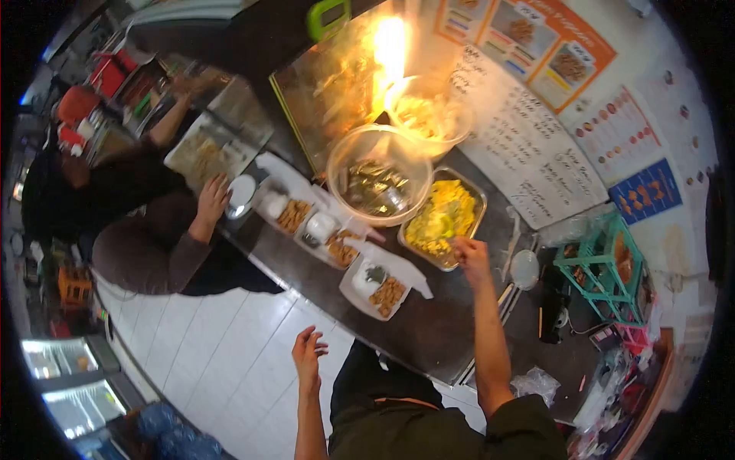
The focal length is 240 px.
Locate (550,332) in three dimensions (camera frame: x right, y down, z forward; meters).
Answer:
(0.734, 0.410, 0.640)

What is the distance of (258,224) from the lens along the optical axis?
723 millimetres

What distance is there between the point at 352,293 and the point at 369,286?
55 mm

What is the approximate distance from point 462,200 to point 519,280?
14.16 inches

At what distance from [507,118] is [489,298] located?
1.659 feet

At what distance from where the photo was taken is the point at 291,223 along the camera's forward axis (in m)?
0.709

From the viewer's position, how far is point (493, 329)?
1.322 ft

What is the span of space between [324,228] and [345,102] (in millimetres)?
356

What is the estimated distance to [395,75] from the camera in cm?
59.7

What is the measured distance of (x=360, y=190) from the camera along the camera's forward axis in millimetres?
684

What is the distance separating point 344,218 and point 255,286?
929 mm

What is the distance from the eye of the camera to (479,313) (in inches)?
17.64

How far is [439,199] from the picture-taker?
28.78 inches

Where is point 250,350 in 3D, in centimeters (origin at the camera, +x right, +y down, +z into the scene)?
(-78.0, 85.1, 133.6)

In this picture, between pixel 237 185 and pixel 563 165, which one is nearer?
pixel 563 165

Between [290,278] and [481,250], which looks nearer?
[481,250]

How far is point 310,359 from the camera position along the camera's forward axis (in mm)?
428

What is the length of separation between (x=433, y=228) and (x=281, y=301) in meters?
1.199

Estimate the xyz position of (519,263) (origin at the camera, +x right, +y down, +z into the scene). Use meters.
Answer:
(0.550, 0.128, 0.698)

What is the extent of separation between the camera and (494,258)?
0.760 meters

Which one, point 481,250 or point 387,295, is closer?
point 481,250
